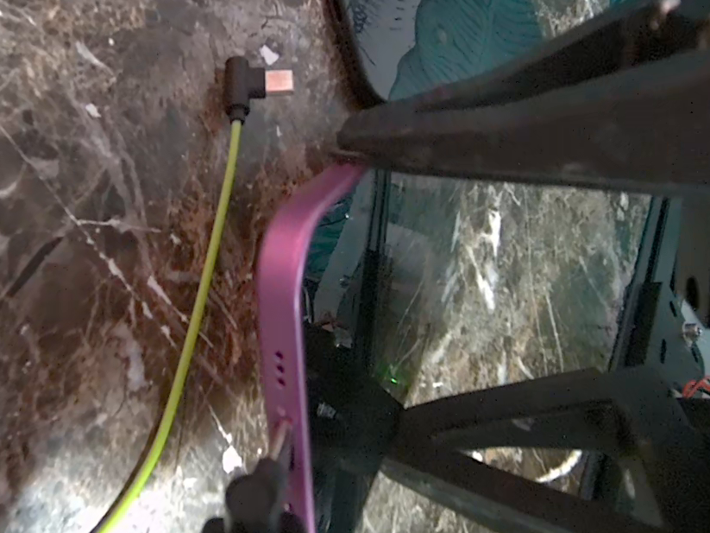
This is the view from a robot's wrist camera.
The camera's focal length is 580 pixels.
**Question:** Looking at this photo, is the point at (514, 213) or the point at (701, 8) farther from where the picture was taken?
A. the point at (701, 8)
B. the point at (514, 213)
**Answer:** B

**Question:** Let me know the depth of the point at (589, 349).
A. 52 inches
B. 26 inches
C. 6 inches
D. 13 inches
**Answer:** D

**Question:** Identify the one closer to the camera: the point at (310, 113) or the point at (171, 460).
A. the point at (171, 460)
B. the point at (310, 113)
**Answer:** A

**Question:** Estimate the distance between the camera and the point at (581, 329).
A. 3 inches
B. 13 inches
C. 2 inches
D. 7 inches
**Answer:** B

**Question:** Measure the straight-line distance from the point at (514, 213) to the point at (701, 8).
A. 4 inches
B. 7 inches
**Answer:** B

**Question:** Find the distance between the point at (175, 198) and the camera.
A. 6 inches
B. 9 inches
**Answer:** A

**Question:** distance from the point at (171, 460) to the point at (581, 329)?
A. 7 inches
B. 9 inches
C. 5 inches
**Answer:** B

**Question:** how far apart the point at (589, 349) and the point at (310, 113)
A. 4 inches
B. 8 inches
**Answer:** B

